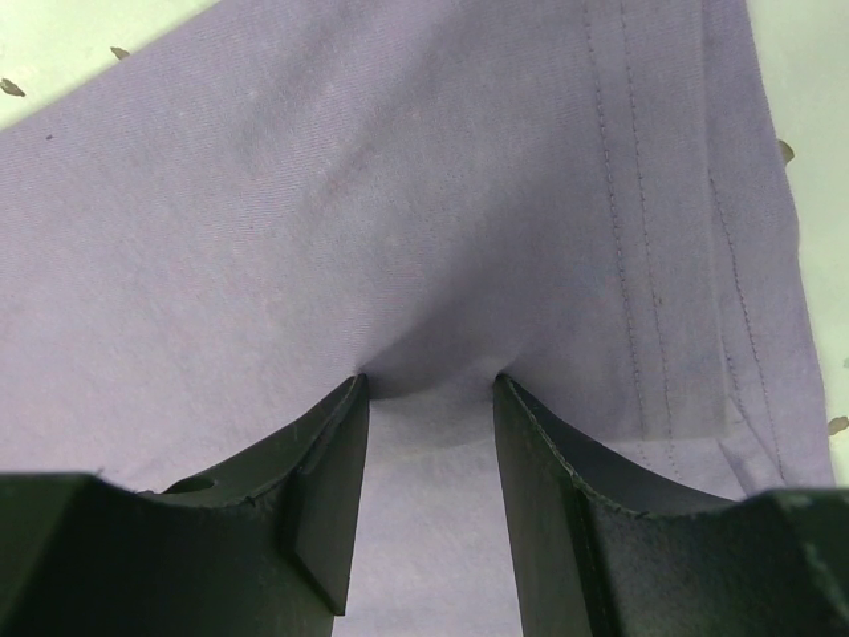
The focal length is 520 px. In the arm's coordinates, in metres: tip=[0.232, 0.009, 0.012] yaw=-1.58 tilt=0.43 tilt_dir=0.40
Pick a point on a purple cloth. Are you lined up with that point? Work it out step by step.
Purple cloth: pixel (434, 195)
Where the gripper would land: (434, 377)
Gap right in the image ≈ 0.001 m
Gap up in the image ≈ 0.055 m
Image right, in the arm's axes = (cos(yaw), sin(yaw)) = (cos(-1.58), sin(-1.58)) = (-0.009, -1.000)
Image up, in the arm's axes = (-sin(yaw), cos(yaw)) = (1.000, -0.009)
Move = gap right × image right + gap up × image up = 0.001 × (-0.009, -1.000) + 0.055 × (1.000, -0.009) = (0.055, -0.001) m
Goal = tip + move = (0.232, 0.009) + (0.055, -0.001) = (0.287, 0.008) m
Distance to move = √(0.055² + (-0.001)²) = 0.055 m
Lined up (within 0.02 m)? 0.055 ≥ 0.02, so no
